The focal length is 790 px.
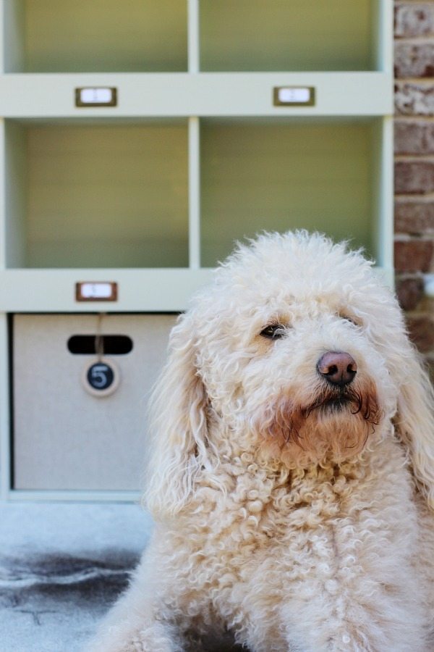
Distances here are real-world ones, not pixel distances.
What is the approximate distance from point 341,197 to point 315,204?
8 centimetres

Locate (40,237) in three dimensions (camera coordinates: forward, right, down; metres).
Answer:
(2.31, -0.52, -0.26)

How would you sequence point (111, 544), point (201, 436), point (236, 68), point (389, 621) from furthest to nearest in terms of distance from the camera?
point (236, 68), point (111, 544), point (201, 436), point (389, 621)

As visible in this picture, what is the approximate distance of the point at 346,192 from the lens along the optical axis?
2307mm

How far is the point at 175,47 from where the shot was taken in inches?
90.3

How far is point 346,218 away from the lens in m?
2.31

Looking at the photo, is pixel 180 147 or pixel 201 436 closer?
pixel 201 436

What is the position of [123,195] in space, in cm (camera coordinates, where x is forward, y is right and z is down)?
(233, -28, -38)

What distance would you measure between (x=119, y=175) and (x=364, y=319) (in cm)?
130

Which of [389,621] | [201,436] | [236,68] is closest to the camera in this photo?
[389,621]

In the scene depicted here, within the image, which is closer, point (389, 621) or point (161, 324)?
point (389, 621)

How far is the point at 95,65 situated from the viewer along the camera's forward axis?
2303 mm

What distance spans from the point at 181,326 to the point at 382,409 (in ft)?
1.20

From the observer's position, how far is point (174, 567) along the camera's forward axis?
1.20 m

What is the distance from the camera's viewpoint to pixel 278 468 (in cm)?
117

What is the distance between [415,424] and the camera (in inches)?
48.9

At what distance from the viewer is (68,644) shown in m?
1.35

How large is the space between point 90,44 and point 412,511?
169 cm

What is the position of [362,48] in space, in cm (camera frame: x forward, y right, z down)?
(224, 41, -79)

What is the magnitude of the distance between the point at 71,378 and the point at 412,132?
3.82 ft

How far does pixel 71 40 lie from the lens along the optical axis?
2.29 meters

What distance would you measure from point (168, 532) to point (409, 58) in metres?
1.59
